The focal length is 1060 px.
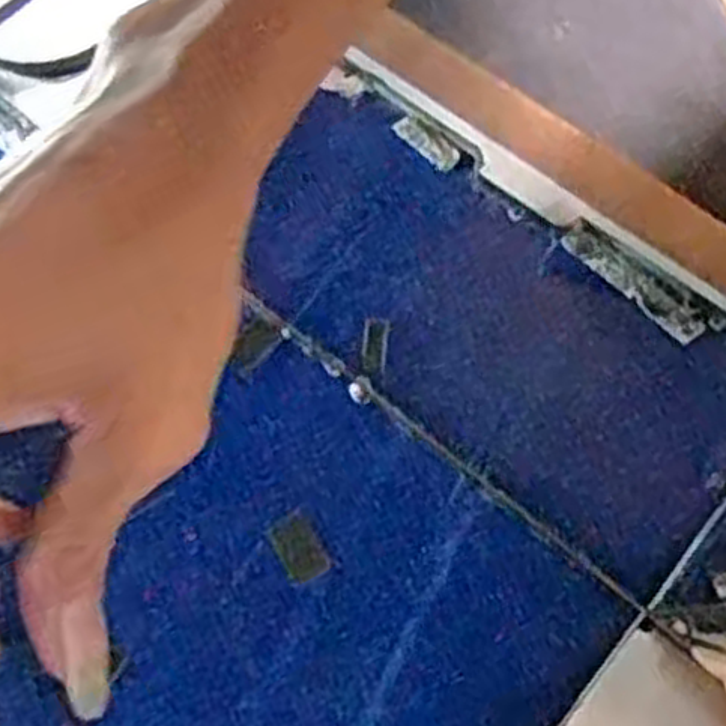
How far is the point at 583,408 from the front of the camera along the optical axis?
0.29 m

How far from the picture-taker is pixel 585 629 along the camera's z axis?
25.9cm

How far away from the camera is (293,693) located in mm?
263

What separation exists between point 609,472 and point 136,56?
157 mm

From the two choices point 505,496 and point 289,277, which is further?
point 289,277

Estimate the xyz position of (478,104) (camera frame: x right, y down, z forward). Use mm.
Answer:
(37, -83, 329)

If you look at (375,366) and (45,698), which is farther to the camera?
(375,366)

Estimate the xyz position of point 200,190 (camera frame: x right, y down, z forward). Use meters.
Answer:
(-0.035, -0.037, 0.229)

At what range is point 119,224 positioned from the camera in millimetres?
220

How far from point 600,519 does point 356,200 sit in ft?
0.39

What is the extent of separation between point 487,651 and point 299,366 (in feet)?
0.30

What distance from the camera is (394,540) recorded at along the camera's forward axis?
275mm

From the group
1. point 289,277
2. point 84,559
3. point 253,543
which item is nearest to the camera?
point 84,559

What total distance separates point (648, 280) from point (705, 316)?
19mm

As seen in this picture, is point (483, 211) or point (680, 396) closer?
point (680, 396)

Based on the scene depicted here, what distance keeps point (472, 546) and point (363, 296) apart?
7.8cm

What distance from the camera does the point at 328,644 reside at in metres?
0.27

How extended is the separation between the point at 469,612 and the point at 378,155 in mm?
140

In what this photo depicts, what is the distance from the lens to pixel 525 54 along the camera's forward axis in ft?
1.20

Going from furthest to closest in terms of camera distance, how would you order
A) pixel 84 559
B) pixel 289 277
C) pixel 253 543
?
pixel 289 277, pixel 253 543, pixel 84 559

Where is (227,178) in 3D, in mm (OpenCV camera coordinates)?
(-29, -41, 232)

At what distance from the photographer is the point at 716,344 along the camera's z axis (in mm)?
289

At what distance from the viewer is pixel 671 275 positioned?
0.977 ft
